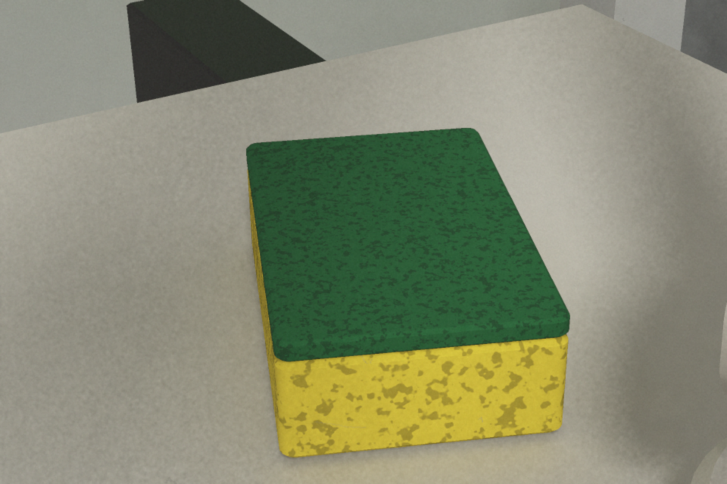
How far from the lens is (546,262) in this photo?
0.42 meters

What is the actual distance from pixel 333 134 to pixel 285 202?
5.07 inches

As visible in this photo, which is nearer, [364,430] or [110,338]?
[364,430]

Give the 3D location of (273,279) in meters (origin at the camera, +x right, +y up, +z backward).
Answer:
(-0.023, -0.010, -0.346)

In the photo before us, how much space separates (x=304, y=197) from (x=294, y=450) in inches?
3.21

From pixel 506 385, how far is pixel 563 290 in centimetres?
8.0

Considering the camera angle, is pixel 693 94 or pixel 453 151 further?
pixel 693 94

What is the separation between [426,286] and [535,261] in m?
0.03

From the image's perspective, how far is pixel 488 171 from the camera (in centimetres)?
39.8

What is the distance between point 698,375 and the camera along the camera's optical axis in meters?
0.37

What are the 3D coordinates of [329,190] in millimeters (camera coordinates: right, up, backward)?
(-10, 15, -389)

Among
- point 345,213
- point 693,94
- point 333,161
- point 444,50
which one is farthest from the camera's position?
point 444,50

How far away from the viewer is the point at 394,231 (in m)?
0.37

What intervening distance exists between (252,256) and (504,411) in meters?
0.12

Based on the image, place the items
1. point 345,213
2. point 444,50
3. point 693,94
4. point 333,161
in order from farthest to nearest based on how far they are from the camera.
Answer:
point 444,50 → point 693,94 → point 333,161 → point 345,213

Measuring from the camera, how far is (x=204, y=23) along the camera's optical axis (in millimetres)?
1573

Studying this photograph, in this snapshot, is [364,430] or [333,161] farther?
[333,161]

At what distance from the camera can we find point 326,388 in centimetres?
32.9

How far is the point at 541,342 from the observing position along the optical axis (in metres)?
0.33

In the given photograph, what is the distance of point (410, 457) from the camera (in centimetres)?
34.0

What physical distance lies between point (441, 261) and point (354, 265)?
0.075ft

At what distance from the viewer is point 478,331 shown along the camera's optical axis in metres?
0.33

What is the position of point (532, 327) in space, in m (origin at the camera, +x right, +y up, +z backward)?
(0.042, -0.021, -0.328)
